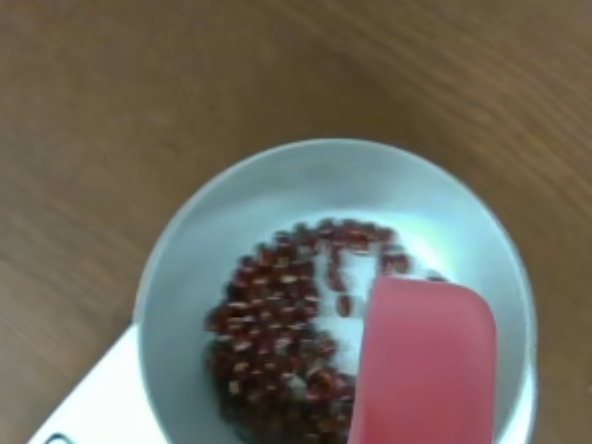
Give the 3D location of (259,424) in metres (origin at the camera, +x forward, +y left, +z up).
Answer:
(0.223, 0.012, -0.071)

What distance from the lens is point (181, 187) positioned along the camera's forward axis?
0.999 feet

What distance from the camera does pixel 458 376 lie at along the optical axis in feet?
0.34

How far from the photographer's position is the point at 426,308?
4.29 inches

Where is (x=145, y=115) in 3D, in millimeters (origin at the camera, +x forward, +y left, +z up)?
(316, 69, 49)

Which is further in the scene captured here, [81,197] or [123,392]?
[81,197]

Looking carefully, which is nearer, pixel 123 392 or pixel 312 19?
pixel 123 392

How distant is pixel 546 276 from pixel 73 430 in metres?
0.21

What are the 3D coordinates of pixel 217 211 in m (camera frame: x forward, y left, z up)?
(0.218, 0.025, 0.003)

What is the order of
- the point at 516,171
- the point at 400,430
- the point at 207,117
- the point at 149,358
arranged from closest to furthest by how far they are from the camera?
the point at 400,430, the point at 149,358, the point at 516,171, the point at 207,117

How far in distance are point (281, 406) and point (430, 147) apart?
5.48 inches

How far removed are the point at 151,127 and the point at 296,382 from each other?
0.15 meters

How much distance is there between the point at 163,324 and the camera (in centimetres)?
20.9

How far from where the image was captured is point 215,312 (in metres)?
0.23

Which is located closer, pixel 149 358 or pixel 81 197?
pixel 149 358

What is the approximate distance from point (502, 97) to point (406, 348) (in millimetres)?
227

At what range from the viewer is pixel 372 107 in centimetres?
30.7

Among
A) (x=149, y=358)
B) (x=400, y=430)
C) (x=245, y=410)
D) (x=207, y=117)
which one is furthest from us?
(x=207, y=117)

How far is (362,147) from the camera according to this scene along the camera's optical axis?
0.21 m

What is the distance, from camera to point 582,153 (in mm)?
291

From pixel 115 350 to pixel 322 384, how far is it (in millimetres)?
89

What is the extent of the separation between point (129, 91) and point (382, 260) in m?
0.15

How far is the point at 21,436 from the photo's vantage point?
28.1 cm
